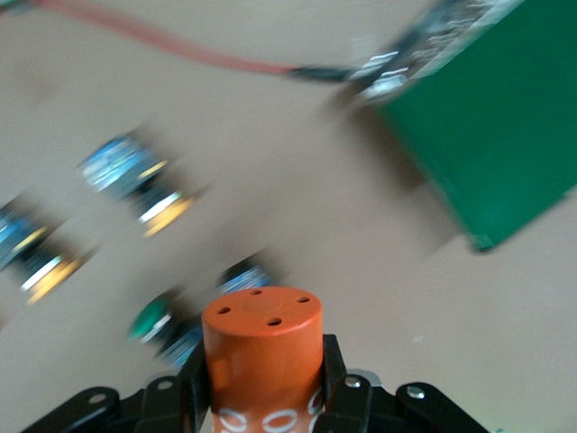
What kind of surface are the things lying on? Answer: A plain beige-grey surface
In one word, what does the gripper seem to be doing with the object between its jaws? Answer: Holding
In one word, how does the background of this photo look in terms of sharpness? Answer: Blurry
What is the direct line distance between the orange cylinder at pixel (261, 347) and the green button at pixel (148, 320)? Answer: Looks like 24.7 cm.
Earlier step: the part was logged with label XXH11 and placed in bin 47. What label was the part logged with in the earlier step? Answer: The part was logged with the label XXH11.
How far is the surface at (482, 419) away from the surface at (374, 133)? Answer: Just about 40.3 cm.
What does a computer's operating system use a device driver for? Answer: It uses a device driver to communicate with and control a piece of hardware.
